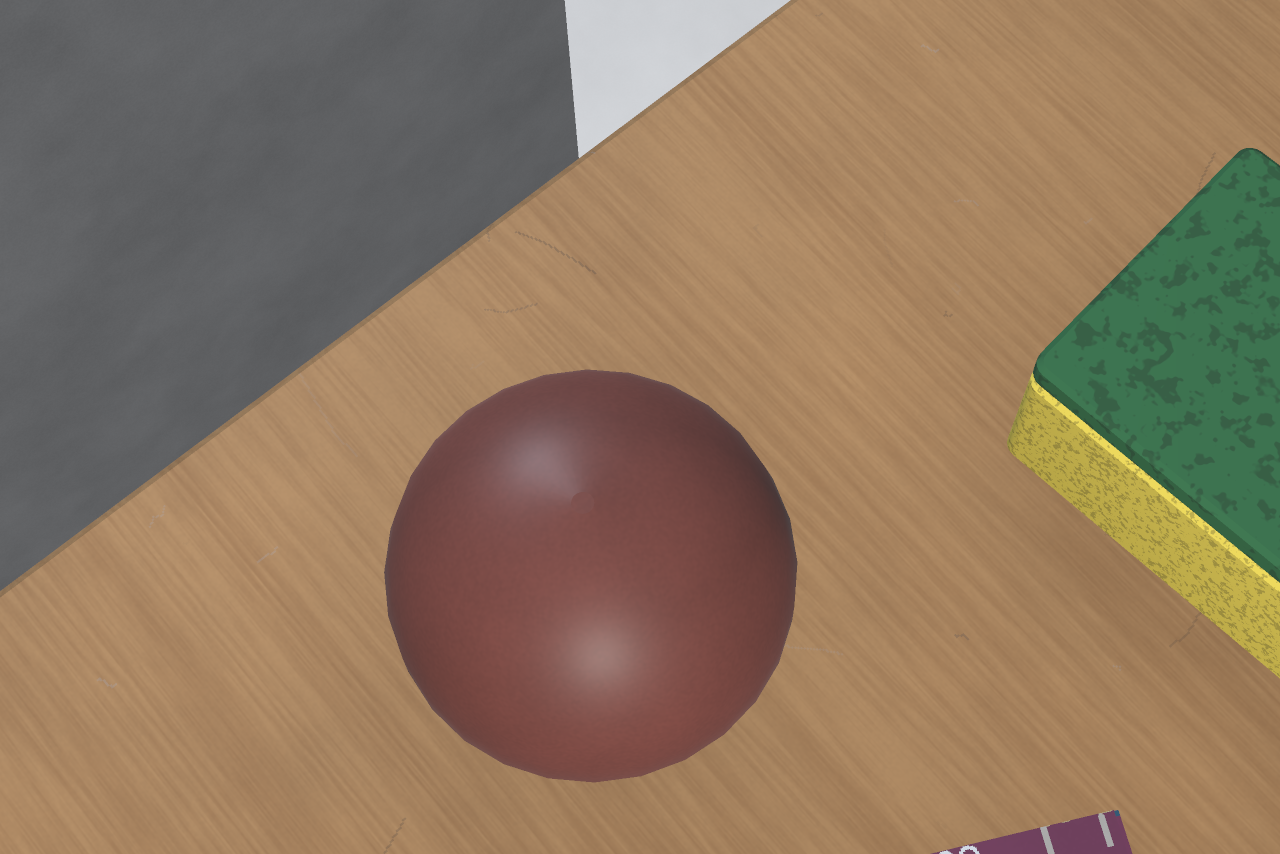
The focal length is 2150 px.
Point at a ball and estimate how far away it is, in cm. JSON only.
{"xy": [591, 576], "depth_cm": 31.6}
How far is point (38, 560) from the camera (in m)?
0.901
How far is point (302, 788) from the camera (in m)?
0.370
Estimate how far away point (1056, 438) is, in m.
0.370
